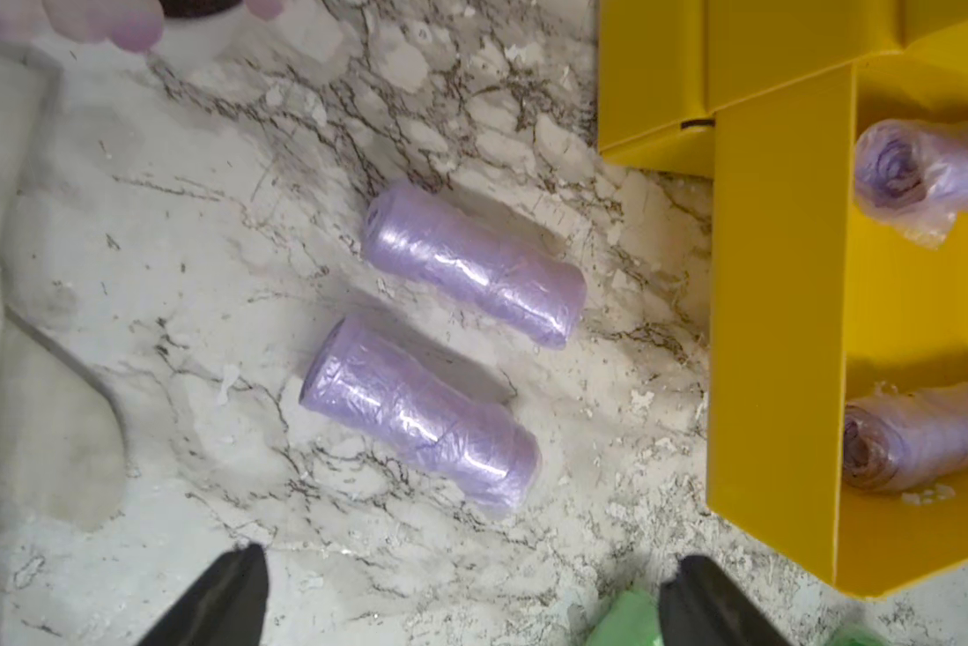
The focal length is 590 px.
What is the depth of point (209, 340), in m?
0.24
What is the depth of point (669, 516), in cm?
31.5
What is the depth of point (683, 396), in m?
0.32
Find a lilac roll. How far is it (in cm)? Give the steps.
Position in the image: (371, 387)
Edges: (317, 354), (533, 477)
Span in pixels = √((533 − 317)² + (477 − 354)²) = 249 px
Physical span ≈ 10.2 cm
Depth = focal length × physical span / span in pixels = 590 × 10.2 / 249 = 24.2 cm
